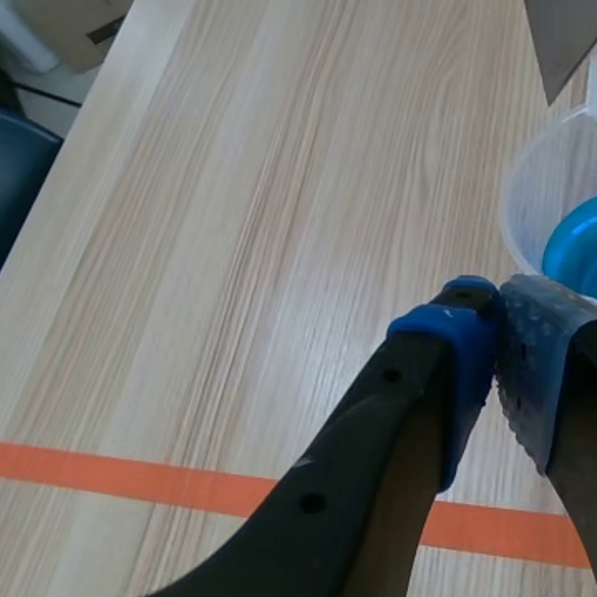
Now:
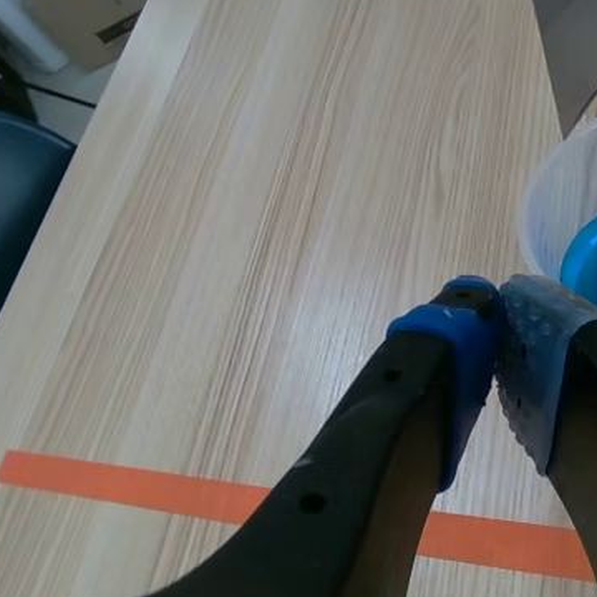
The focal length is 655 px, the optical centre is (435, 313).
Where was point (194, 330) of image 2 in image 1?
[180, 322]
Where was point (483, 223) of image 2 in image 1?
[467, 214]
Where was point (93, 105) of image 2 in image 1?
[79, 104]
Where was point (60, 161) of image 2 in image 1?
[47, 155]
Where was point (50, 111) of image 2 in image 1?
[38, 111]
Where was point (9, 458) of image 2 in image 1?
out of view
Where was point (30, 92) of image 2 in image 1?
[19, 91]
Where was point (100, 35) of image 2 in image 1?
[90, 36]
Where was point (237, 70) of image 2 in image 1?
[226, 65]
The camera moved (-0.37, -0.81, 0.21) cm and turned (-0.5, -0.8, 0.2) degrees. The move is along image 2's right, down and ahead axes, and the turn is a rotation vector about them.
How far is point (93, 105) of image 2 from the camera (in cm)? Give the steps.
Match in image 1: (79, 104)
Lens distortion: small
Without the rotation = (79, 104) rotated by (0.5, 0.8, -0.2) degrees = (89, 100)
Shift in y = 100 - 105 = -5 px, too small to triangulate
Depth by eye: about 191.0 cm
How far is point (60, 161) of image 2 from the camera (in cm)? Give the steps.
Match in image 1: (47, 155)
Lens distortion: small
Without the rotation = (47, 155) rotated by (0.5, 0.8, -0.2) degrees = (58, 152)
Shift in y = 152 - 161 = -9 px, too small to triangulate
Depth by eye: about 51.3 cm
